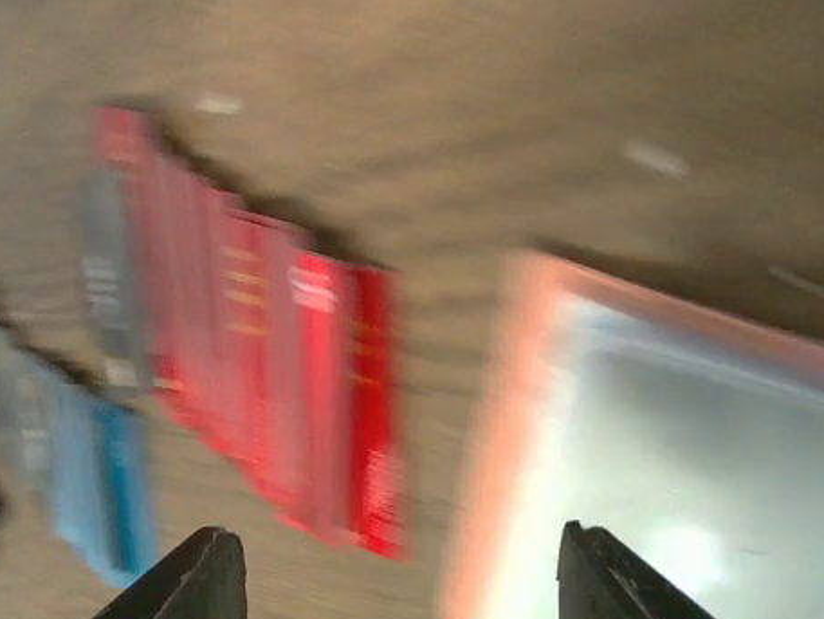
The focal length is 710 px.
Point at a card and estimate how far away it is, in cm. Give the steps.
Position in the image: (379, 459)
Edge pixels: (377, 269), (377, 553)
Span in the image = 553 - 269 = 284 px
Real span ≈ 8.4 cm
Distance = focal length · real span / span in the image = 710 · 8.4 / 284 = 21.0 cm
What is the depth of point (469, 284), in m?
0.17
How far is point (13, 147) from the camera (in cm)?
32.4
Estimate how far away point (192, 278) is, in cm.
23.2
